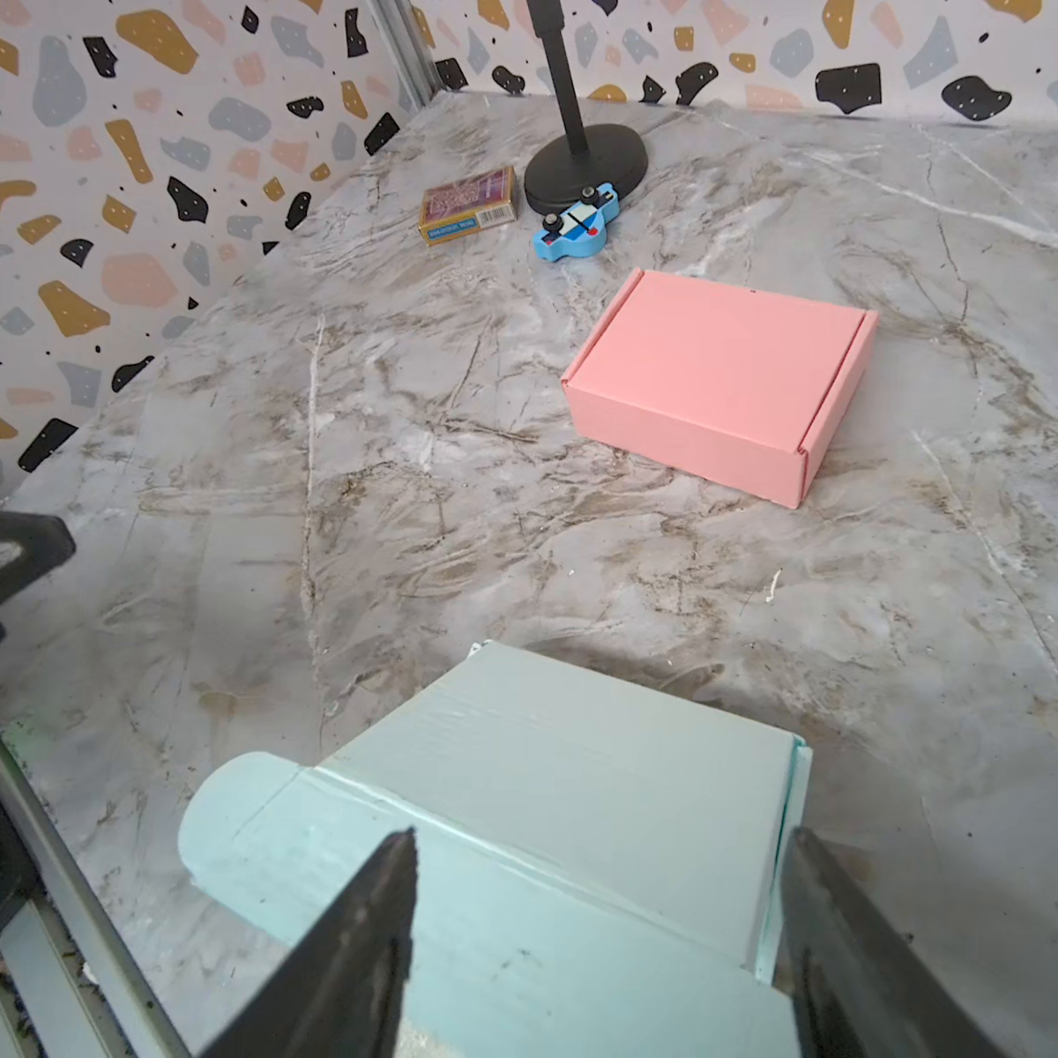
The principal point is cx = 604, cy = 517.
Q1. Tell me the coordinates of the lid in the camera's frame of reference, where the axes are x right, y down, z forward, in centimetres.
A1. [-1.1, 7.8, 20.5]

